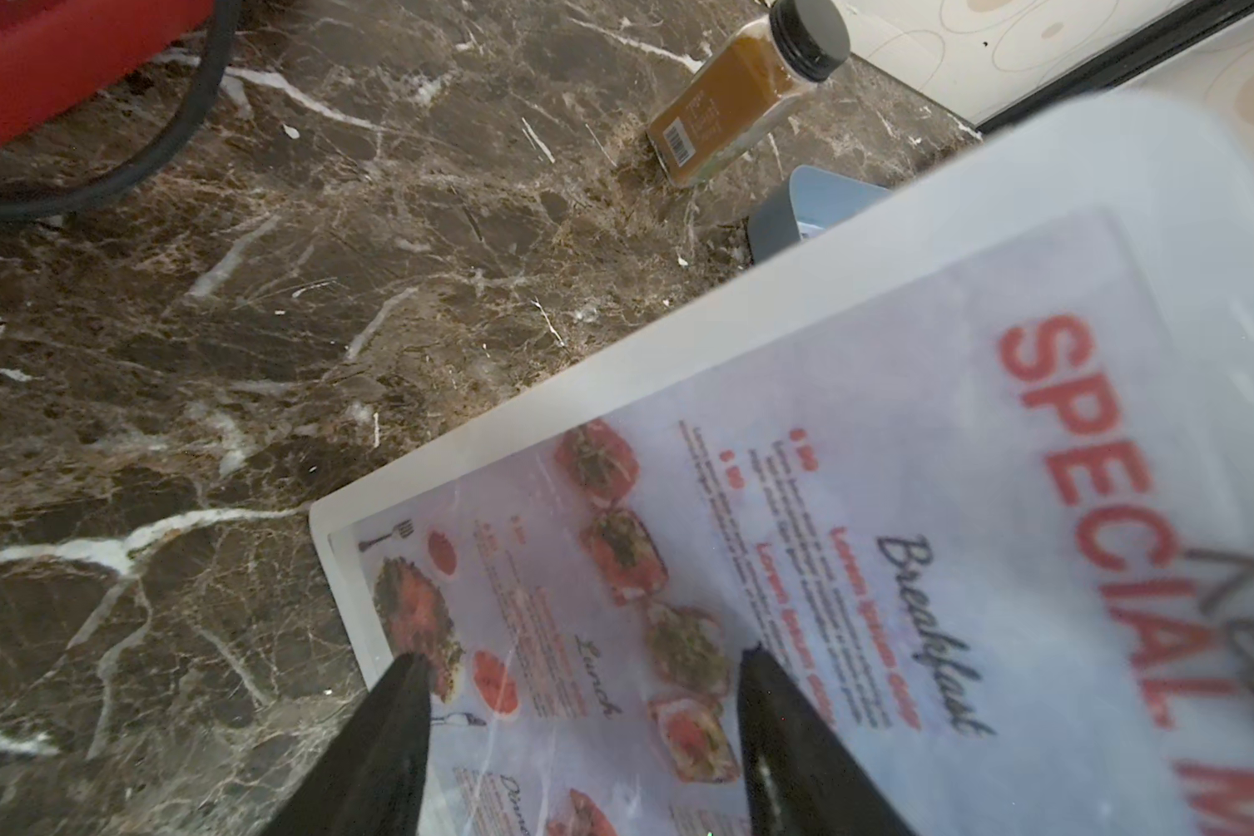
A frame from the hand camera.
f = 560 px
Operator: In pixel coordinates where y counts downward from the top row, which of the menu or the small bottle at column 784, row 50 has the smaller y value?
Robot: the small bottle
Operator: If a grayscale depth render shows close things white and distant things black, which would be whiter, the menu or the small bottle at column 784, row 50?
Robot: the menu
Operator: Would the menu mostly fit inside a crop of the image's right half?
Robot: yes
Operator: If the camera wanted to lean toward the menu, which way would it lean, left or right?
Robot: right
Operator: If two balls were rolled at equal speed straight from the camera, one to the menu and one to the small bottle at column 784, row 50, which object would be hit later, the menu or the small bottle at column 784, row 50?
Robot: the small bottle
